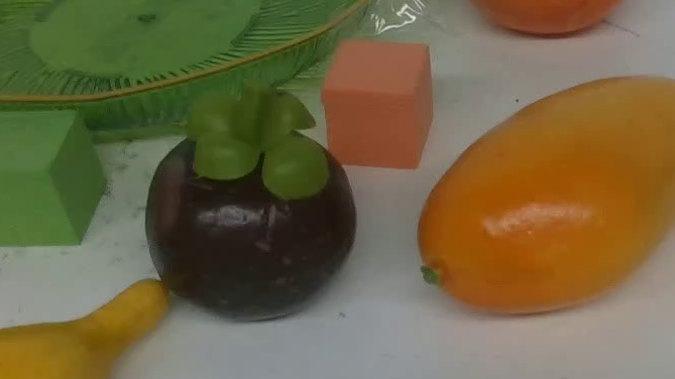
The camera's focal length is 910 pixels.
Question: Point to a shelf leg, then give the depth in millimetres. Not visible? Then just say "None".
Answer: None

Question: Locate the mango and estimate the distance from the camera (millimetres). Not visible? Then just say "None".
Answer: x=574, y=192, 274 mm

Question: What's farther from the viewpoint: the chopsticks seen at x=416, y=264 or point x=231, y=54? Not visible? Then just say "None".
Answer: None

